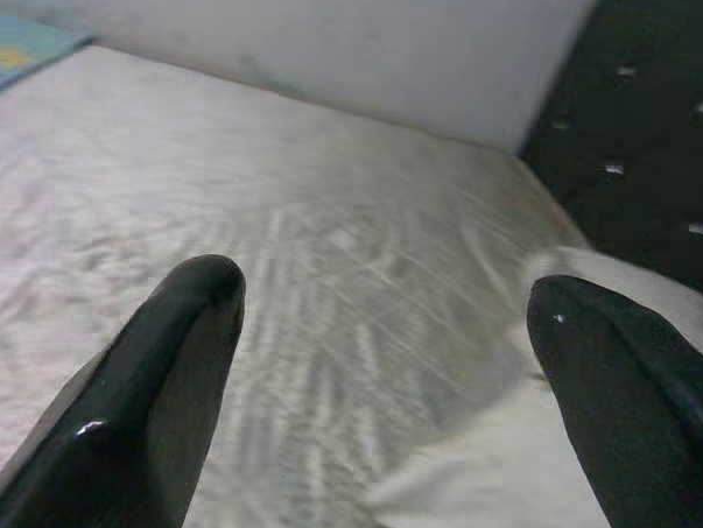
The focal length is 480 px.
[request] Who's closer to the camera, the surface at column 394, row 225 or the surface at column 357, row 290?
[reply] The surface at column 357, row 290.
[request] Who's closer to the camera, the surface at column 159, row 170 or the surface at column 482, row 414?
[reply] The surface at column 482, row 414.
[request] Who's closer to the camera, the surface at column 1, row 47 or the surface at column 328, row 408?
[reply] The surface at column 328, row 408.
[request] need distance the surface at column 394, row 225 to the surface at column 482, row 414
I need it in meters. Roughly is fine.
[reply] 0.51m.
[request] I'd like the distance from the camera to the surface at column 27, row 293. I need it in meters. Roughly is fine.
[reply] 0.54m.
[request] how far apart the surface at column 357, row 290 and the surface at column 27, row 293
I need it in meters. Roughly is fine.
[reply] 0.42m.
[request] How far apart, point to point, are the surface at column 1, row 47 and the surface at column 328, row 408, in meters? Roughly is fine.
[reply] 1.07m.
